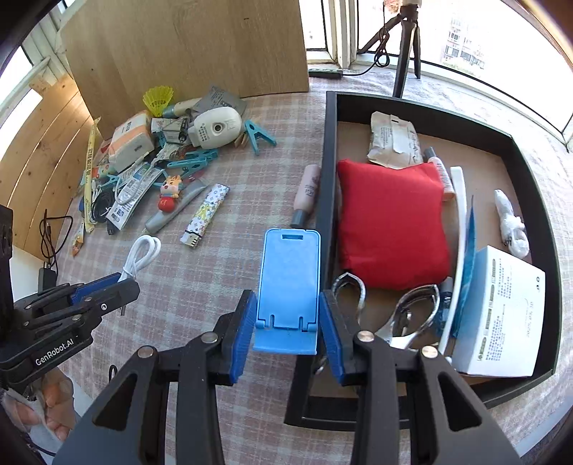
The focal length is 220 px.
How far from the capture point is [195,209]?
23.9 cm

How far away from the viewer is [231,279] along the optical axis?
0.656 ft

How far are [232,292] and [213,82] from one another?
338 mm

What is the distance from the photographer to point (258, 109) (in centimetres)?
29.6

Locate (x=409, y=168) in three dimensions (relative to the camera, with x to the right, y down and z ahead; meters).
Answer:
(0.111, -0.064, 0.172)

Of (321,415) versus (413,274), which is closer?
(321,415)

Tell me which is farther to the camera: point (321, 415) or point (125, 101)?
point (125, 101)

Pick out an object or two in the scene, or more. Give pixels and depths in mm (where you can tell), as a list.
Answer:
- blue phone stand (290, 283): 116 mm
- crumpled paper packet (394, 143): 206 mm
- white box (501, 311)
- pink tube (306, 193): 202 mm
- red pouch (390, 221): 156 mm

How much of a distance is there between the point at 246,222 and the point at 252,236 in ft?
0.058

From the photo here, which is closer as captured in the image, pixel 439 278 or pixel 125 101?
pixel 439 278

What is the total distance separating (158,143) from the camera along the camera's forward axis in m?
0.293

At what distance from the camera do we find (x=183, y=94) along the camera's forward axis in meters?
0.307

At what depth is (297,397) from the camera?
0.113 m

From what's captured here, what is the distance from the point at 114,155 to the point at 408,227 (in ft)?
1.312

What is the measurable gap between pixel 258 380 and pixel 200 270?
12.0cm

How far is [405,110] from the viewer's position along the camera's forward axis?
214 mm

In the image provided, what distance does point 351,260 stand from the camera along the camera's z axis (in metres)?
0.163

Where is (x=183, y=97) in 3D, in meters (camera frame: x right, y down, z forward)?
(-0.190, -0.261, 0.313)
